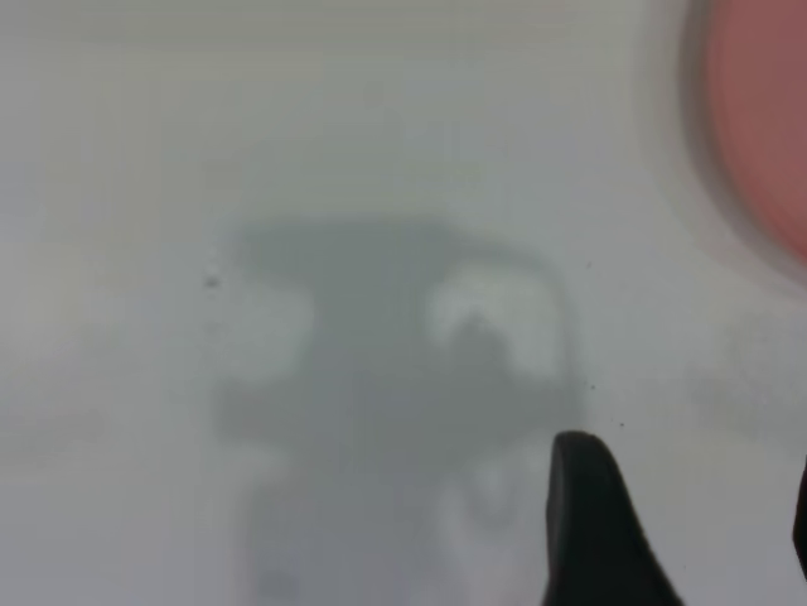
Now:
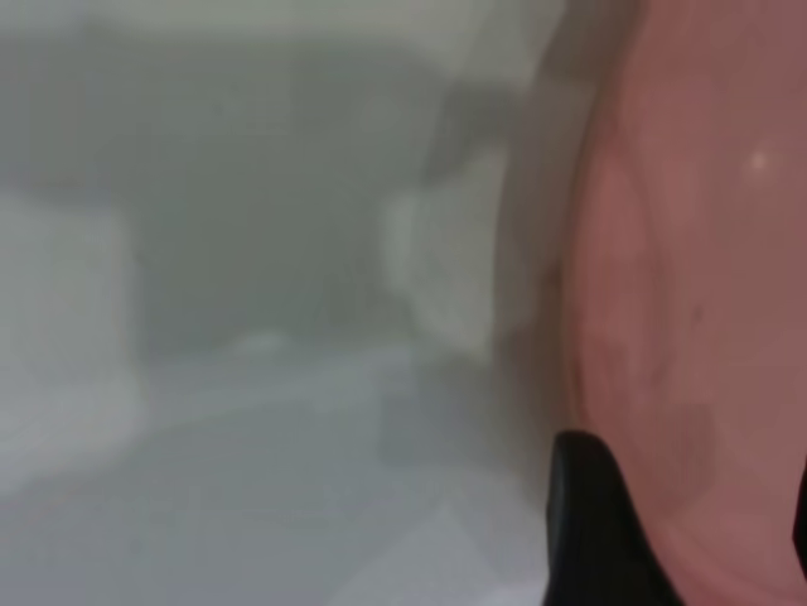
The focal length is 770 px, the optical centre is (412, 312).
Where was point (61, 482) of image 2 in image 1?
[461, 84]
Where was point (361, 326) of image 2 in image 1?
[604, 47]
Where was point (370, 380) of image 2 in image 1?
[603, 75]
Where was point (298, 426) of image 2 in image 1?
[565, 87]
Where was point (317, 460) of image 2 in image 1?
[569, 106]
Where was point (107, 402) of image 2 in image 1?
[488, 53]
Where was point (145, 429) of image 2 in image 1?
[500, 70]
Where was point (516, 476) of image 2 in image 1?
[666, 144]
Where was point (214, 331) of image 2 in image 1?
[539, 33]
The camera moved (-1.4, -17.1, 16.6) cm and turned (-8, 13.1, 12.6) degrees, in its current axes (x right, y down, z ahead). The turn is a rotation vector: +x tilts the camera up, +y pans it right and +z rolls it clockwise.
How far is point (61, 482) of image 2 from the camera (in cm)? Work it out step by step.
In image 1: (461, 84)
Lens distortion: small
Without the rotation = (461, 84) rotated by (8, -13.1, -12.6) degrees = (215, -30)
Disparity in y = -30 − 482 = -512 px
Pixels from centre = -30 − 312 = -342 px
Depth = (focal length × move down − pixels from centre × move ahead) / disparity = (770 × (-17.1) − (-342) × 16.6) / (-512) = (-13167 − (-5677.2)) / (-512) = -7489.8 / (-512) = 14.6 cm
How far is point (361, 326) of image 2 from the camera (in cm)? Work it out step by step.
In image 1: (604, 47)
Lens distortion: small
Without the rotation = (604, 47) rotated by (8, -13.1, -12.6) degrees = (355, -90)
Disparity in y = -90 − 326 = -416 px
Pixels from centre = -90 − 312 = -402 px
Depth = (focal length × move down − pixels from centre × move ahead) / disparity = (770 × (-17.1) − (-402) × 16.6) / (-416) = (-13167 − (-6673.2)) / (-416) = -6493.8 / (-416) = 15.6 cm
